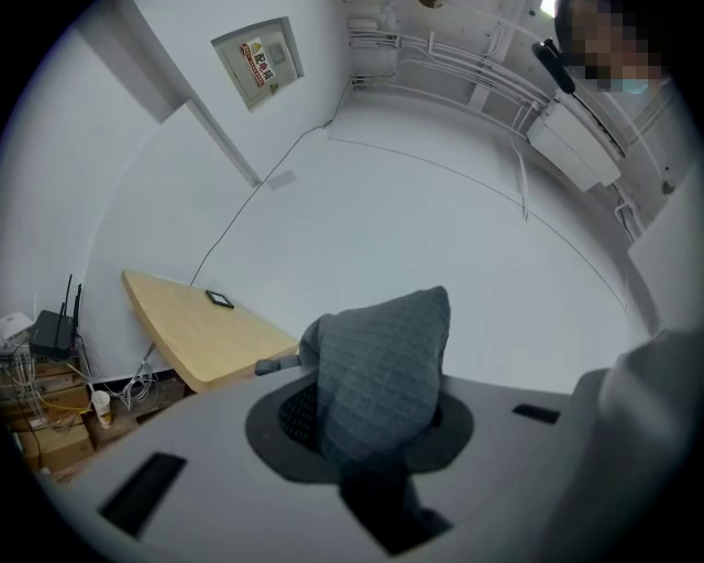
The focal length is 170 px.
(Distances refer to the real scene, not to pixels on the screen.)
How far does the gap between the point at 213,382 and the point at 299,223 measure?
83.7cm

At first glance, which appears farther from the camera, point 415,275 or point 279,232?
point 279,232

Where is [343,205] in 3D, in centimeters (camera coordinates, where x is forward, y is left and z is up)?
(88.9, 5.4, 43.7)

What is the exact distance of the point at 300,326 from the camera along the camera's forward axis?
2.575ft

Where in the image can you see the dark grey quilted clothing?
(380, 368)

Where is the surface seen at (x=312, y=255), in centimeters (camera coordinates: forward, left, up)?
(84.6, 21.0, 13.8)

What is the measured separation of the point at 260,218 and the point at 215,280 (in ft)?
1.582

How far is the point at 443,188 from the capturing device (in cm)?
86.8

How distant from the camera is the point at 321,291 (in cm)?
80.9

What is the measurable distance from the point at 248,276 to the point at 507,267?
4.898 feet

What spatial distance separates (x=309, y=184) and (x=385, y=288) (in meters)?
0.789

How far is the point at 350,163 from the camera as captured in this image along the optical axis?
0.945 m

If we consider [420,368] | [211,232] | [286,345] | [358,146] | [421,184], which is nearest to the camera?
[420,368]

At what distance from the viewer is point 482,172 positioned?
863 mm

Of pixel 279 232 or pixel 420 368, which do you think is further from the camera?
pixel 279 232

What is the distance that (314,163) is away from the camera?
96.6cm

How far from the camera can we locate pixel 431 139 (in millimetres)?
934

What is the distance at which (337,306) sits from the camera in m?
0.792
